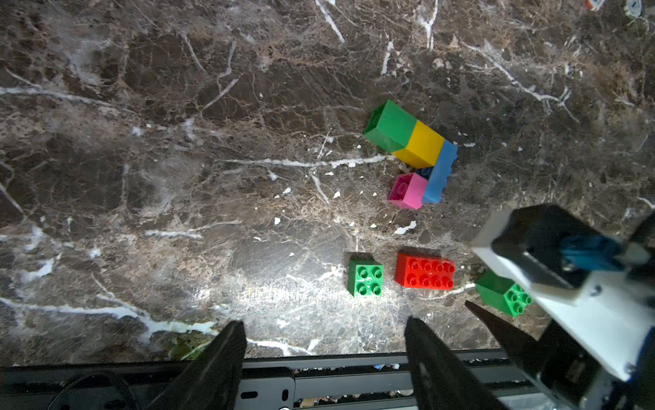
- In terms of distance to the camera, which is greater: the surface at (383, 363) or the surface at (121, 374)?
- the surface at (383, 363)
- Tell which is farther away: the surface at (223, 283) or the surface at (581, 146).
- the surface at (581, 146)
- What's the extra depth of the surface at (401, 313) beyond the surface at (248, 107)?
- 1.7 inches
- Please report the distance between the lens and the surface at (261, 101).
- 9.1 inches
- Please give distance of the surface at (223, 283) from the surface at (248, 107).
- 6.4 inches
